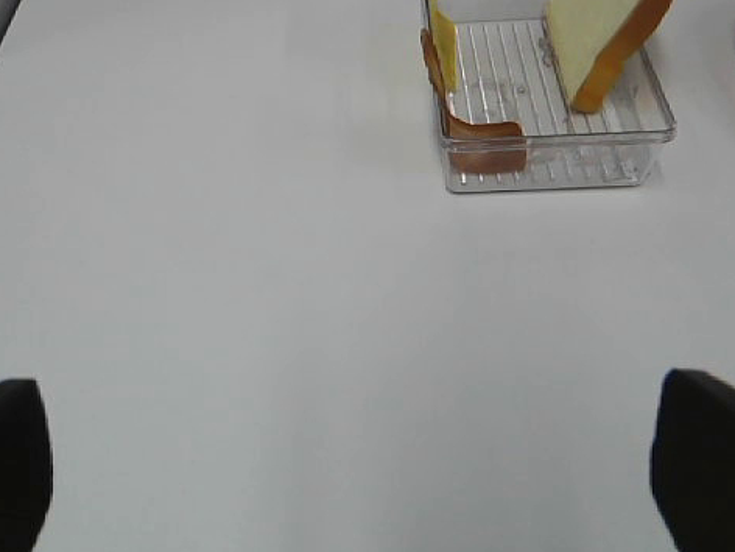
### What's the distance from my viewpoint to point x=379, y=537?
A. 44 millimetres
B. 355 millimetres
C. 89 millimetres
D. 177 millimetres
B

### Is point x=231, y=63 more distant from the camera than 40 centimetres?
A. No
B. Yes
B

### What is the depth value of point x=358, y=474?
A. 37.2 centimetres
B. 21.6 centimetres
A

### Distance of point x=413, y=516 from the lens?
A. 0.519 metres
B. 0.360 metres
B

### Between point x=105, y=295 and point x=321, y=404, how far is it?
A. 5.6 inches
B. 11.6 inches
A

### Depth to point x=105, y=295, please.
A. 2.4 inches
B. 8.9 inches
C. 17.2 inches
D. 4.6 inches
C

